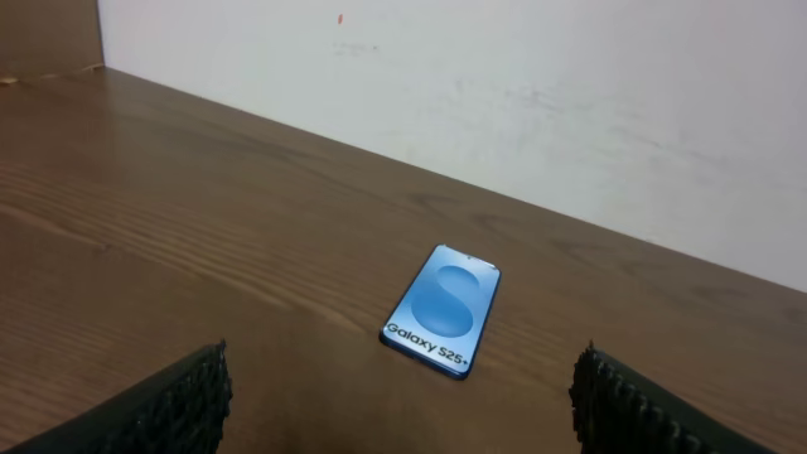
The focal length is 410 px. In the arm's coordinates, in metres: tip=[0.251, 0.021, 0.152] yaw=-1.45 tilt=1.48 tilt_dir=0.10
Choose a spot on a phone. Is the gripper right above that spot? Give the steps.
Phone: at (433, 328)
Going straight down, the gripper lands: below the picture
Gap right in the picture ≈ 0.064 m
Gap up in the picture ≈ 0.180 m
Picture right, in the arm's axes = (cos(yaw), sin(yaw)) = (cos(-1.45), sin(-1.45)) = (0.121, -0.993)
Picture up, in the arm's axes = (-sin(yaw), cos(yaw)) = (0.993, 0.121)
Move = gap right * picture right + gap up * picture up = 0.064 * (0.121, -0.993) + 0.180 * (0.993, 0.121) = (0.186, -0.042) m
Target = tip + move = (0.251, 0.021) + (0.186, -0.042) = (0.437, -0.021) m
Distance to move = sqrt(0.186^2 + (-0.042)^2) = 0.191 m
Lined up (within 0.02 m)? 0.191 >= 0.02, so no
